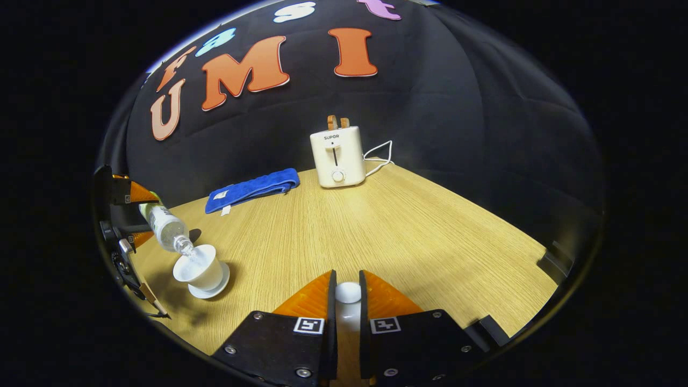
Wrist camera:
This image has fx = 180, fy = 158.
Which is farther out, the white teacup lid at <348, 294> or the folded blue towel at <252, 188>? The farther one is the folded blue towel.
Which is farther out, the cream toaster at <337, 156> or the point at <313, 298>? The farther one is the cream toaster at <337, 156>.
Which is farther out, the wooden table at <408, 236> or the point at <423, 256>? The farther one is the wooden table at <408, 236>.
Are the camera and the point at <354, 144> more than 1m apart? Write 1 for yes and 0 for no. 0
